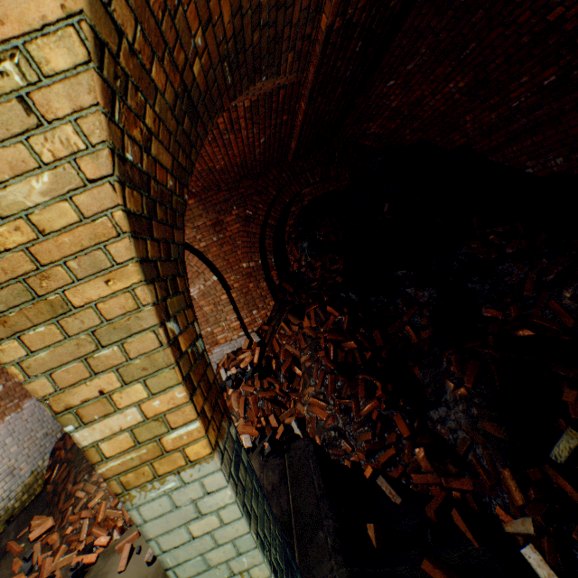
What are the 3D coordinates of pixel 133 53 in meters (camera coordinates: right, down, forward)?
(-0.55, -0.83, 1.02)

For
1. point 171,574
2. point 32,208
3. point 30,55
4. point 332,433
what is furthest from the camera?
point 332,433

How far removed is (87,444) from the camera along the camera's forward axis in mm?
1263

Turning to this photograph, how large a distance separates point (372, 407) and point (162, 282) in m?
3.34

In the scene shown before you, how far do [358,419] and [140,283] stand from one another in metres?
3.51

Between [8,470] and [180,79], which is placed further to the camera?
[8,470]

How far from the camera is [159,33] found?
3.78ft

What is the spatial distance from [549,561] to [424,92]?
17.7ft

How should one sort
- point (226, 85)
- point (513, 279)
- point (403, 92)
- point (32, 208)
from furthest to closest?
point (403, 92) → point (513, 279) → point (226, 85) → point (32, 208)

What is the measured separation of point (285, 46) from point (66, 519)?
744cm

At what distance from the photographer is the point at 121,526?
181 inches

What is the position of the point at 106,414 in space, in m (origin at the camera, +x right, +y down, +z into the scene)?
(-0.79, 0.54, 1.25)

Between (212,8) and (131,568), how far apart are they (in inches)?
234

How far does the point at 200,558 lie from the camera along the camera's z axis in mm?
1402

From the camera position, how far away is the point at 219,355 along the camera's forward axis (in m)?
6.95

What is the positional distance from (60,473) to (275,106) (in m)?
7.56

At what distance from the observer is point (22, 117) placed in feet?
2.78

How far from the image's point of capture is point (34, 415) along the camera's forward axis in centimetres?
592

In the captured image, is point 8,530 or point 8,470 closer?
point 8,530

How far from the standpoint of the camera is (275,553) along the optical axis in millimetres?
1632

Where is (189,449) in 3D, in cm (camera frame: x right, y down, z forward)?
(-45, 73, 132)

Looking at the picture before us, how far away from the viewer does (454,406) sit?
3115 millimetres

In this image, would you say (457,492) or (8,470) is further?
(8,470)
